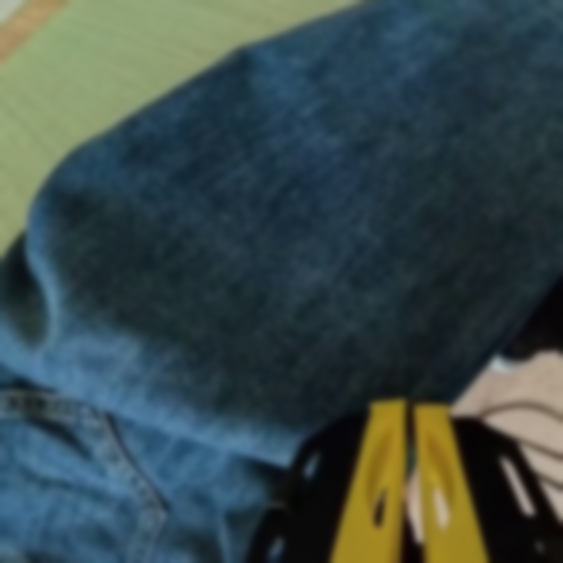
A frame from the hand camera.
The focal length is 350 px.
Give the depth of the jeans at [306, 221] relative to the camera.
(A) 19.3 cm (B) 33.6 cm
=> (A) 19.3 cm
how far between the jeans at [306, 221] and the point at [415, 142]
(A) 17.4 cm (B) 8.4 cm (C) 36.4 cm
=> (B) 8.4 cm
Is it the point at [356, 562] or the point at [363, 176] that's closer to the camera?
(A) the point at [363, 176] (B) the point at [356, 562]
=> (B) the point at [356, 562]
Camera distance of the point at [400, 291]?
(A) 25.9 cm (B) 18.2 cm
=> (B) 18.2 cm
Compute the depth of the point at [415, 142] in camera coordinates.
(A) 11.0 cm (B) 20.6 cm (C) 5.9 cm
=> (B) 20.6 cm
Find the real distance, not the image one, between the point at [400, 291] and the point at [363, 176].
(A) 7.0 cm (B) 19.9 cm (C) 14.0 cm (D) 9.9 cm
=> (A) 7.0 cm
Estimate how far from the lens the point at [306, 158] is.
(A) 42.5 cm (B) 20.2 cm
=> (B) 20.2 cm
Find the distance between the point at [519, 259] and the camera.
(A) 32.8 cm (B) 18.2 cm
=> (B) 18.2 cm
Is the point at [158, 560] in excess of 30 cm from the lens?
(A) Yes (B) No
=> (B) No
